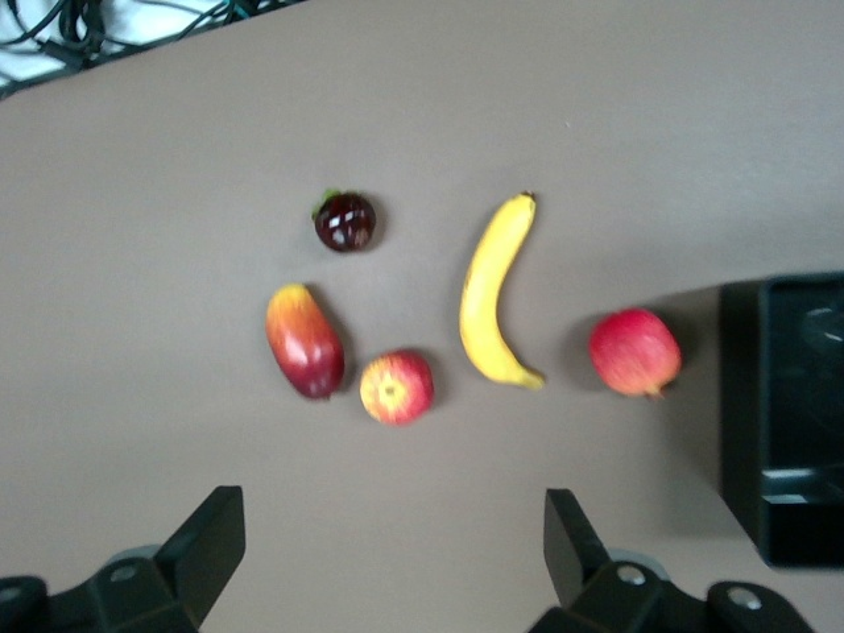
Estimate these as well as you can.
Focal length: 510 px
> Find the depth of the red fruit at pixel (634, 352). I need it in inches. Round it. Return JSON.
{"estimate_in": 17}
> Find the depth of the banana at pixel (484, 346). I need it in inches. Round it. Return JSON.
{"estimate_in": 19}
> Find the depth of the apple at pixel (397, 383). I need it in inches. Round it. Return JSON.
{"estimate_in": 19}
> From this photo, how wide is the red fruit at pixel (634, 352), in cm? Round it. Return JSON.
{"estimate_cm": 7}
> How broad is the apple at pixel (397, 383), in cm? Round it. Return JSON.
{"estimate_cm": 7}
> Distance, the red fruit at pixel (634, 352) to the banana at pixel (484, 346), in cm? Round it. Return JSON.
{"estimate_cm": 13}
